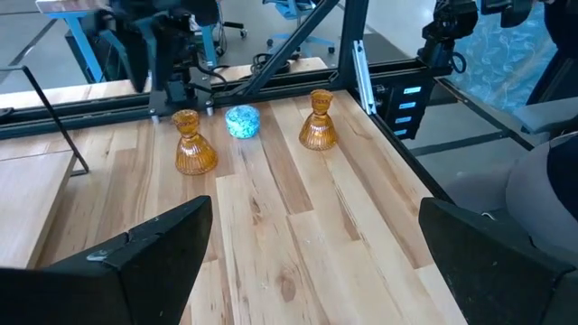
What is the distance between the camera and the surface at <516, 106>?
Measured from the camera, the surface at <516, 106> is 2.39 m away.

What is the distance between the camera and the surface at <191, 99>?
Measured from the camera, the surface at <191, 99> is 0.59 m away.

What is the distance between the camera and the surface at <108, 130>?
Measured from the camera, the surface at <108, 130> is 0.56 m away.

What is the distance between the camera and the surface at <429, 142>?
Measured from the camera, the surface at <429, 142> is 2.09 m away.

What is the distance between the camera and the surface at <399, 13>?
Measured from the camera, the surface at <399, 13> is 3.06 m away.

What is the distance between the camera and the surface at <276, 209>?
Measured from the camera, the surface at <276, 209> is 0.43 m away.

